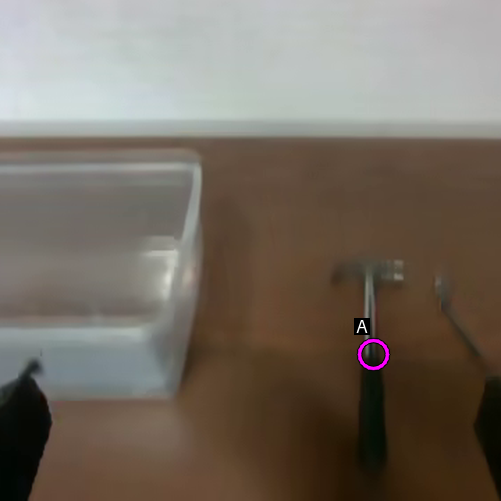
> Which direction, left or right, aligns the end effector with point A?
right
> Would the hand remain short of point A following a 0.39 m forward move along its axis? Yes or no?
no
